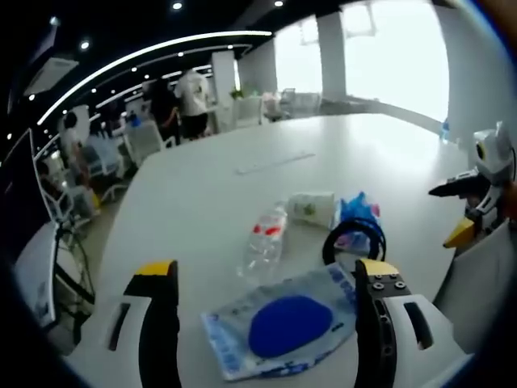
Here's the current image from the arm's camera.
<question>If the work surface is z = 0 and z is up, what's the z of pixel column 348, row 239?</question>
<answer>About 2.0 centimetres</answer>
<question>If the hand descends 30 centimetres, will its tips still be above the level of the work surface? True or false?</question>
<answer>False</answer>
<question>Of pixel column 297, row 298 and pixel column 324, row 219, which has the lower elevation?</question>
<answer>Pixel column 297, row 298</answer>
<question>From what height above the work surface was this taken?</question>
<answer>About 24.3 centimetres</answer>
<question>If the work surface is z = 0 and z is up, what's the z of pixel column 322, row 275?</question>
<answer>About 2.4 centimetres</answer>
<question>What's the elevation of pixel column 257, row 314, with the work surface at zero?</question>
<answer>About 1.6 centimetres</answer>
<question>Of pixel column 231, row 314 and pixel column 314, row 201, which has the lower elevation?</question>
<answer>Pixel column 231, row 314</answer>
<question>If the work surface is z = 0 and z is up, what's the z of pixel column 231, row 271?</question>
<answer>About 0.0 centimetres</answer>
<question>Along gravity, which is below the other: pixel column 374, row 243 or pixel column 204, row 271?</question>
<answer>Pixel column 204, row 271</answer>
